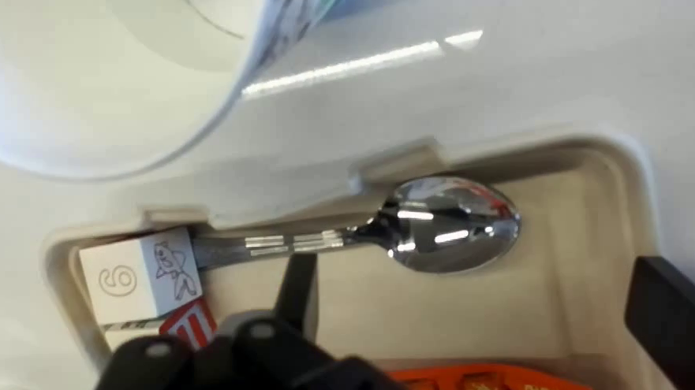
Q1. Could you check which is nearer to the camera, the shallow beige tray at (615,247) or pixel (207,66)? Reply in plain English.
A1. Of the shallow beige tray at (615,247) and pixel (207,66), the lower depth value goes to pixel (207,66).

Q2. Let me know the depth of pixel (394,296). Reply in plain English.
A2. The distance from the camera to pixel (394,296) is 9.0 inches.

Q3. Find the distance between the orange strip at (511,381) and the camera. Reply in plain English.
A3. As far as I can tell, the orange strip at (511,381) is 8.6 inches from the camera.

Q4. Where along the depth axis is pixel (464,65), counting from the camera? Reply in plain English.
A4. As far as I can tell, pixel (464,65) is 7.6 inches from the camera.

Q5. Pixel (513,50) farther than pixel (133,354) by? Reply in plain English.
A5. The additional distance from the camera to pixel (513,50), beyond pixel (133,354), is 3.2 inches.

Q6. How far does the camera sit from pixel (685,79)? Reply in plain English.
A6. From the viewpoint of this photo, pixel (685,79) is 6.9 inches away.

